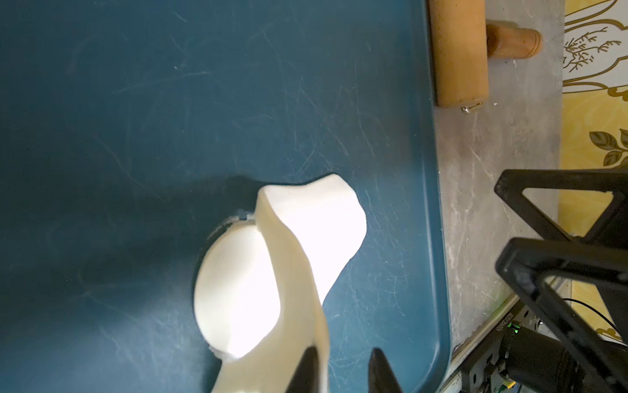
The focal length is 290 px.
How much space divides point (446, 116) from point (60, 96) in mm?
261

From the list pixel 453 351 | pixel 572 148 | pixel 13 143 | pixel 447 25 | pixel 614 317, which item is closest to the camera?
pixel 13 143

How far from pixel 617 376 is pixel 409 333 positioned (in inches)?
6.48

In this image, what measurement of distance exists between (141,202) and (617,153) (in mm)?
672

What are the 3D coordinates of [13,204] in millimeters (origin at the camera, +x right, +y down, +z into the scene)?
(-104, 3, 110)

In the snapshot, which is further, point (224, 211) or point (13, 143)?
point (224, 211)

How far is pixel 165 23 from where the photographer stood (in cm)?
13.0

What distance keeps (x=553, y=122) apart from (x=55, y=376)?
581mm

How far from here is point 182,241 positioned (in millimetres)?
138

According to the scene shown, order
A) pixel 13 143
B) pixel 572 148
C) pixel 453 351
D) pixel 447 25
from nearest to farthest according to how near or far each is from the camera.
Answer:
pixel 13 143
pixel 447 25
pixel 453 351
pixel 572 148

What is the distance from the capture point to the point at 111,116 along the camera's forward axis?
12.2cm

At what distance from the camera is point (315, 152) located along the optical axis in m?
0.17

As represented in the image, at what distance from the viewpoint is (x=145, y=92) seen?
12.7 centimetres

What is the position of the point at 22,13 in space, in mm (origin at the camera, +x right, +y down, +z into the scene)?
(-99, -58, 108)

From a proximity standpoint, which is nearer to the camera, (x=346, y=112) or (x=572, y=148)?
(x=346, y=112)

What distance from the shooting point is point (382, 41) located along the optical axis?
19.9cm

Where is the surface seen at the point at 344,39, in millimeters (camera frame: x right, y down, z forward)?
(20, -92, 180)

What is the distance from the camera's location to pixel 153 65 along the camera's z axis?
0.421 ft

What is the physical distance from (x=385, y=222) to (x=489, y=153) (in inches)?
7.21

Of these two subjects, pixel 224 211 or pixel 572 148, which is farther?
pixel 572 148

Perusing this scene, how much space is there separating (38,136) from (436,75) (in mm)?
245

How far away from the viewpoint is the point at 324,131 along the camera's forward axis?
0.18m

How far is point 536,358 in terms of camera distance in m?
0.30
